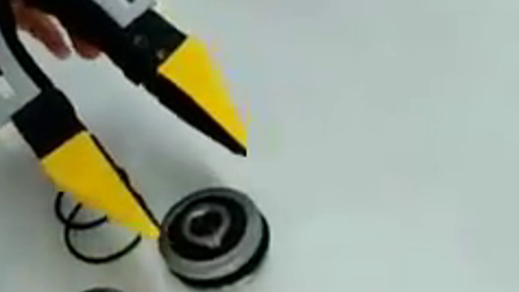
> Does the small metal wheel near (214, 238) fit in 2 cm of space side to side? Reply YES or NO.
NO.
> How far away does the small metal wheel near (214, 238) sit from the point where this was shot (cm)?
Roughly 16.2 cm.
